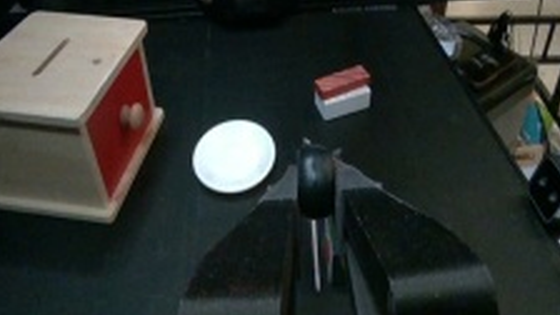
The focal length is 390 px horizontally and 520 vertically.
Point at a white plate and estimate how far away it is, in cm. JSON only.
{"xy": [233, 156], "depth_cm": 47.5}
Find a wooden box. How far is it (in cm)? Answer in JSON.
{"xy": [73, 116], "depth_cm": 34.8}
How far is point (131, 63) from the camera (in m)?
0.437
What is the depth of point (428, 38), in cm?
67.9
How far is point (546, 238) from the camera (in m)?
0.415
